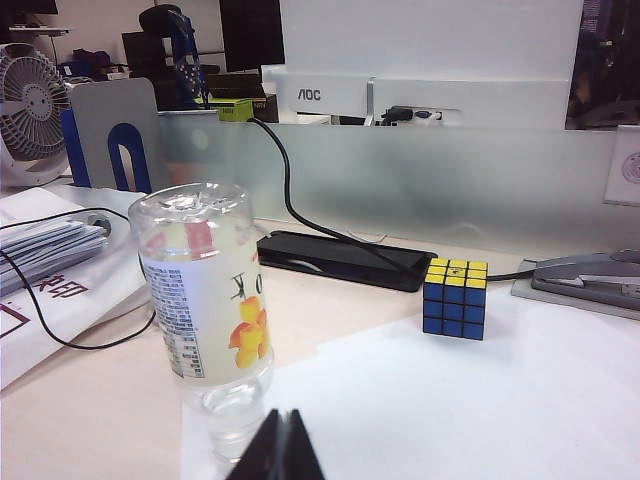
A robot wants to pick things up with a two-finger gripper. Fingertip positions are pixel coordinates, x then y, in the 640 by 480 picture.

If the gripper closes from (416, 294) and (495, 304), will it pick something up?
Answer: Yes

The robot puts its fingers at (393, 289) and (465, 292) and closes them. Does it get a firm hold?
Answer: No

